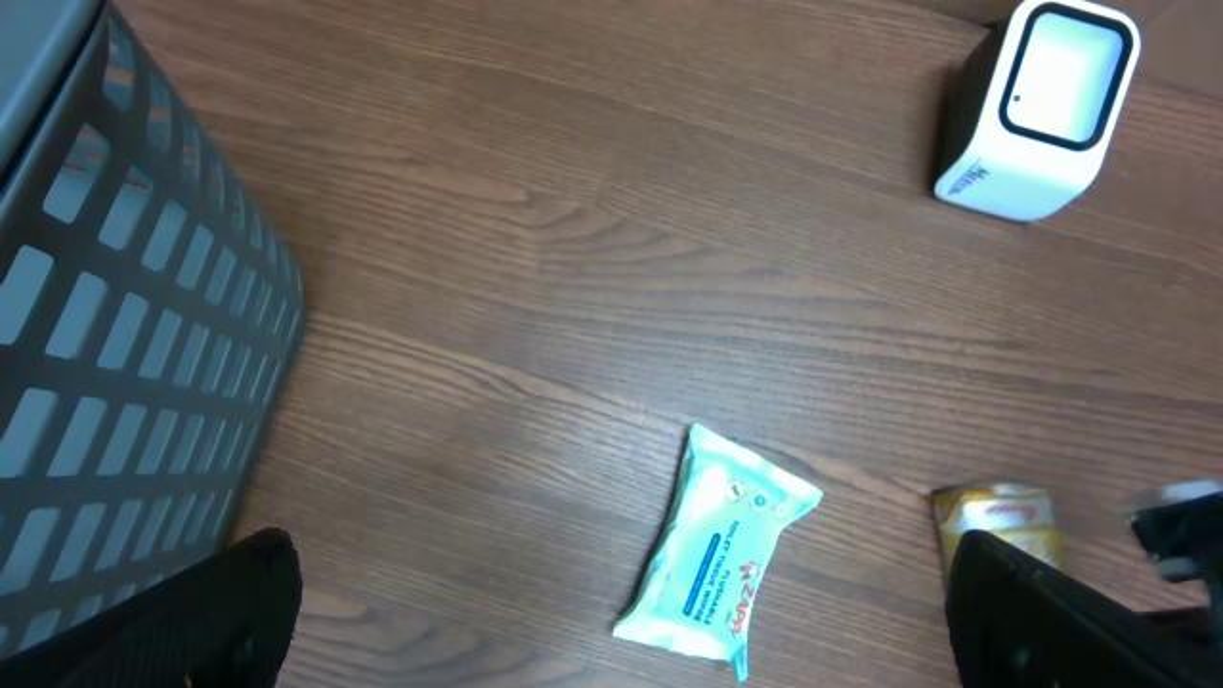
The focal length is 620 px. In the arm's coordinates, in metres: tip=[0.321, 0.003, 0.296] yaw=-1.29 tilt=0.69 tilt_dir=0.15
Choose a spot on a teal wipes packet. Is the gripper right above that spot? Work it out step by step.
Teal wipes packet: pixel (740, 497)
Where the gripper would land: (556, 509)
Offset right in the picture ≈ 0.109 m
Offset up in the picture ≈ 0.009 m
Picture right, in the arm's axes = (cos(yaw), sin(yaw)) = (cos(-1.29), sin(-1.29)) = (0.277, -0.961)
Picture up, in the arm's axes = (-sin(yaw), cos(yaw)) = (0.961, 0.277)
Move = offset right · picture right + offset up · picture up = 0.109 · (0.277, -0.961) + 0.009 · (0.961, 0.277) = (0.039, -0.102) m
Goal = tip + move = (0.321, 0.003) + (0.039, -0.102) = (0.360, -0.099) m
Distance to move = √(0.039² + (-0.102)²) = 0.109 m
Lined up (within 0.02 m)? 0.109 ≥ 0.02, so no
